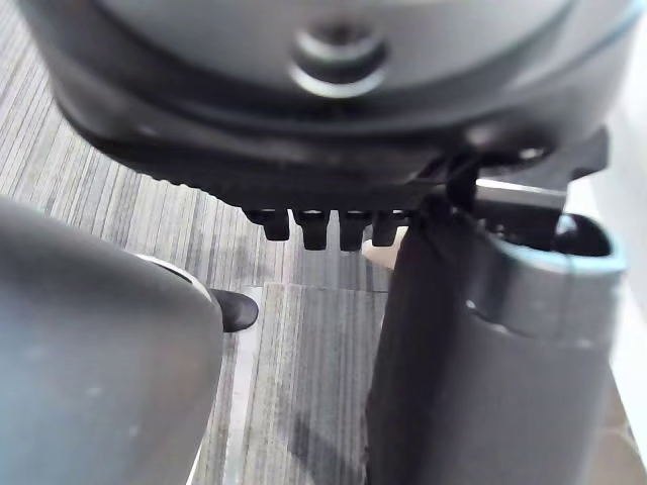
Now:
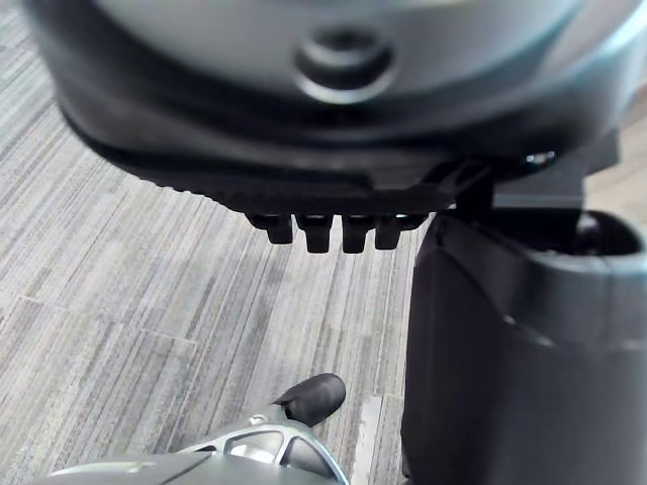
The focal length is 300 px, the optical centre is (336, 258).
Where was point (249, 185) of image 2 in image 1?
on the gripper
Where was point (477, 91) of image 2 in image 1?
moved
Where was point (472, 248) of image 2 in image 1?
on the gripper
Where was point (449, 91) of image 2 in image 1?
moved
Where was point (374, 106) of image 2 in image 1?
moved
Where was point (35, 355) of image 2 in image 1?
out of view
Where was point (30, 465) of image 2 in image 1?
out of view
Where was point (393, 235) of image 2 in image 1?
on the gripper
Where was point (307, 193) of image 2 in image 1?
on the gripper
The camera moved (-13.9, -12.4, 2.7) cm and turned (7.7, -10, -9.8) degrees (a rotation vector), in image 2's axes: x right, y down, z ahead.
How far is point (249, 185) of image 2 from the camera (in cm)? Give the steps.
Match in image 1: it moves with the camera, so can't triangulate
Estimated depth ~ 6.0 cm
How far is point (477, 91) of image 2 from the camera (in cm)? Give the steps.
Match in image 1: it moved, so can't triangulate
Estimated depth ~ 4.3 cm
